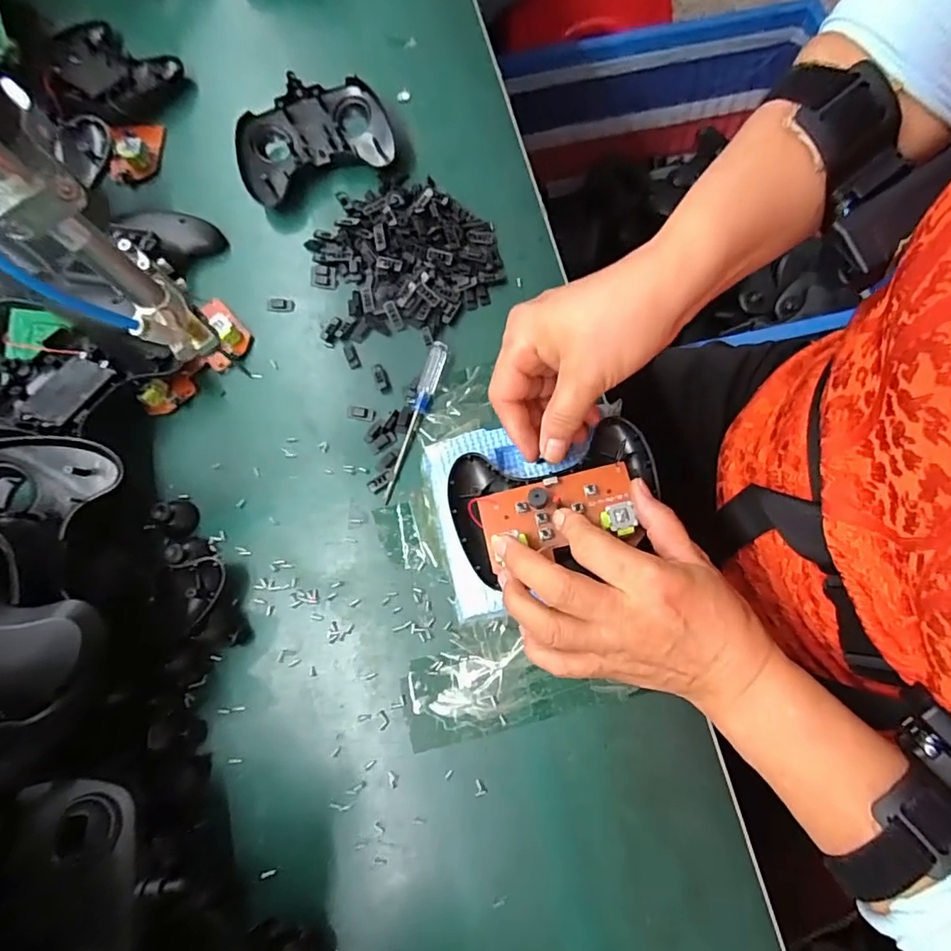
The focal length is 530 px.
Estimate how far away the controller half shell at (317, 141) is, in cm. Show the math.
Opposite edges: (237, 163), (385, 109)
True span ≈ 12.6 cm
Span in pixels = √((385 − 237)² + (163 − 109)²) = 158 px
Distance = focal length × true span / span in pixels = 530 × 12.6 / 158 = 42.3 cm
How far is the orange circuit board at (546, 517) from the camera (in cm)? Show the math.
Opposite edges: (483, 535), (633, 498)
True span ≈ 9.1 cm
Span in pixels = √((633 − 483)² + (535 − 498)²) = 154 px
Distance = focal length × true span / span in pixels = 530 × 9.1 / 154 = 31.3 cm
